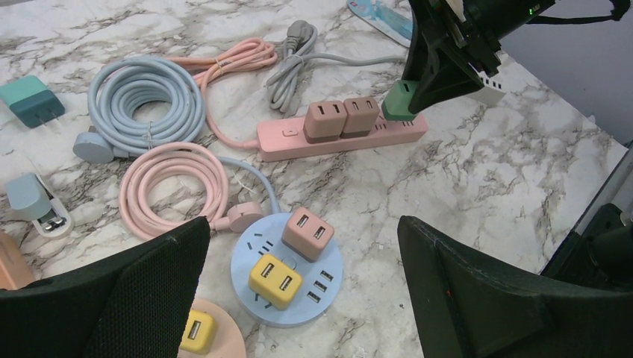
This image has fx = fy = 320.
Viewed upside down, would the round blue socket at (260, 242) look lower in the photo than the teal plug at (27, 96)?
no

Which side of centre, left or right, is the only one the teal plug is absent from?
right

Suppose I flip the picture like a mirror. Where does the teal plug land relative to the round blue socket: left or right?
right

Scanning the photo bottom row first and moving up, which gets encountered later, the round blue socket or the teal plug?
the teal plug

